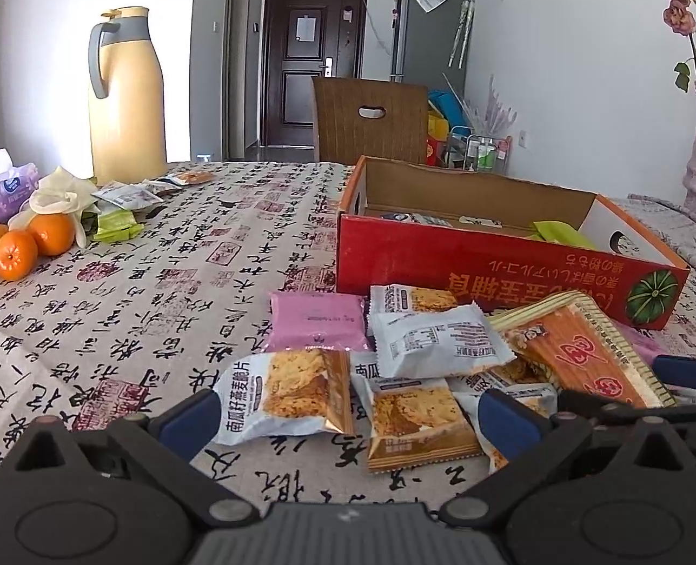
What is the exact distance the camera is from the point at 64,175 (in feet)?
1.305

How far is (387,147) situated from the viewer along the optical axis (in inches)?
48.16

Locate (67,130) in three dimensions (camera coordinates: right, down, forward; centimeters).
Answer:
(-211.0, -116.6, 235.7)

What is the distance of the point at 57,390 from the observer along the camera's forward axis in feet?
0.645

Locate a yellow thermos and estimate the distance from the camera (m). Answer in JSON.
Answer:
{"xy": [127, 99], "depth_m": 0.521}

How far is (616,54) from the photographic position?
3.253 ft

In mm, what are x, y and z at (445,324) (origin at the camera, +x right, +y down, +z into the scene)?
(55, 24, 223)

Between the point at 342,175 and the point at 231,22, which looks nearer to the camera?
the point at 342,175

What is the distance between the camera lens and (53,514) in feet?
0.147

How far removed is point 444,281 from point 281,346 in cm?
13.6

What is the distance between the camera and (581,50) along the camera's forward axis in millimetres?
1206

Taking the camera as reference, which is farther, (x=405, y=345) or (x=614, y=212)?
(x=614, y=212)

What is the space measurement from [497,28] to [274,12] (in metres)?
2.895

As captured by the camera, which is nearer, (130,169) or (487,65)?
(130,169)

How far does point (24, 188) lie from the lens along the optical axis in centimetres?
36.7

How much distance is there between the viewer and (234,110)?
3.540 meters

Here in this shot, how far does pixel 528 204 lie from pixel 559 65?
4.642 ft

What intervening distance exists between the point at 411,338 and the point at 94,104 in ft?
2.005

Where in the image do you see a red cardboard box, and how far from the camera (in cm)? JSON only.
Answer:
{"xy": [466, 261], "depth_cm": 29.1}
